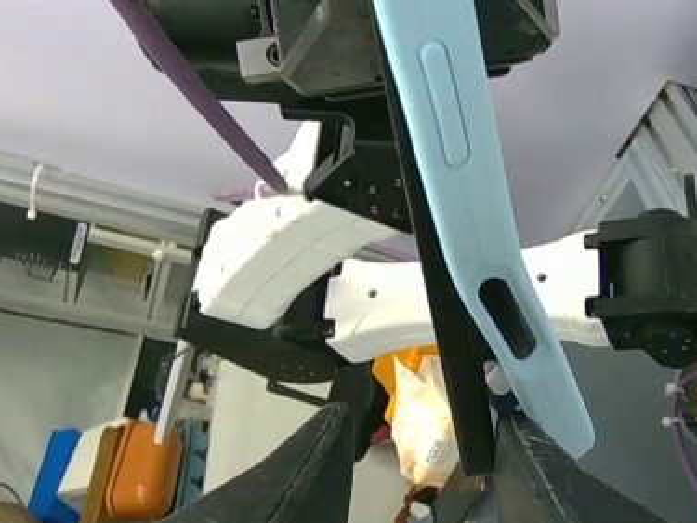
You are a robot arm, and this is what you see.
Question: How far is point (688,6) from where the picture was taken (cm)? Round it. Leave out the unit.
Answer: 63

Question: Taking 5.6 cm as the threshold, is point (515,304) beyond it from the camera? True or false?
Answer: true

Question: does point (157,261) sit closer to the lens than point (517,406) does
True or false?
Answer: false

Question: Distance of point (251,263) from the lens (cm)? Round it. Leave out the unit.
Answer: 44

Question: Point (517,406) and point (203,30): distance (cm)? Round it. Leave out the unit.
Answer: 19

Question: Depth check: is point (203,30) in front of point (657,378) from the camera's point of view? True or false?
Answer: true

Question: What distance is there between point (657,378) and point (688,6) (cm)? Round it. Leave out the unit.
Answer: 33

